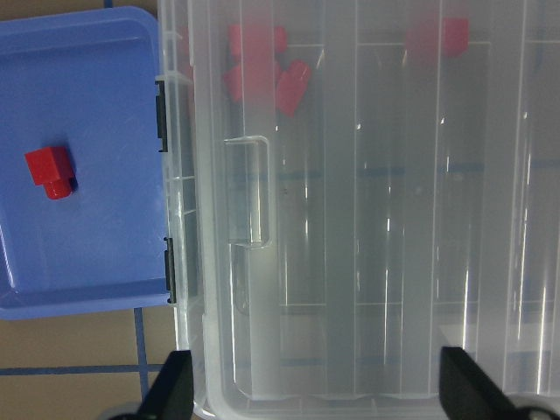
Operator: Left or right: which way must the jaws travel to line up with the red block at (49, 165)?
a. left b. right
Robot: a
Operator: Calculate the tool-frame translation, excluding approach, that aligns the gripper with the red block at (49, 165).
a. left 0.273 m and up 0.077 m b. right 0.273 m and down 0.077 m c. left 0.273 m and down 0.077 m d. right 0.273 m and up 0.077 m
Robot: a
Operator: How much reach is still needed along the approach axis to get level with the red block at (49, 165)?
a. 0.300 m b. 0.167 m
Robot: a
